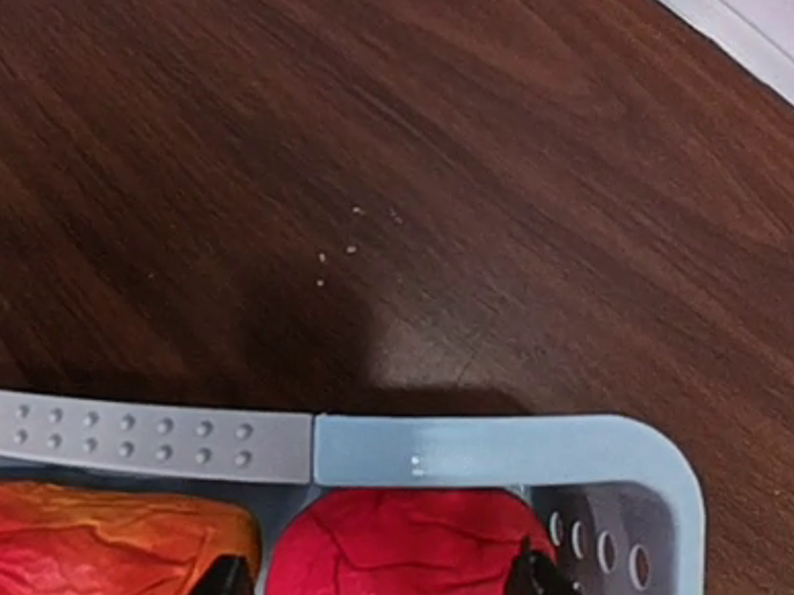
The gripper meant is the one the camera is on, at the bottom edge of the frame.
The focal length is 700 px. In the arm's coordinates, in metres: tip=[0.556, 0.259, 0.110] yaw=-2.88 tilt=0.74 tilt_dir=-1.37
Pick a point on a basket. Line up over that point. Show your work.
Basket: at (113, 433)
Spot straight below the gripper: (369, 557)
Gap right in the image ≈ -0.042 m
Gap up in the image ≈ 0.023 m
Image right, in the arm's axes = (cos(yaw), sin(yaw)) = (cos(-2.88), sin(-2.88)) = (-0.966, -0.259)
Image up, in the arm's axes = (-sin(yaw), cos(yaw)) = (0.259, -0.966)
Move = gap right × image right + gap up × image up = -0.042 × (-0.966, -0.259) + 0.023 × (0.259, -0.966) = (0.047, -0.011) m
Target = tip + move = (0.556, 0.259) + (0.047, -0.011) = (0.603, 0.248) m
Length of the move = √(0.047² + (-0.011)²) = 0.048 m
Lined up already (within 0.02 m)? 0.048 ≥ 0.02, so no
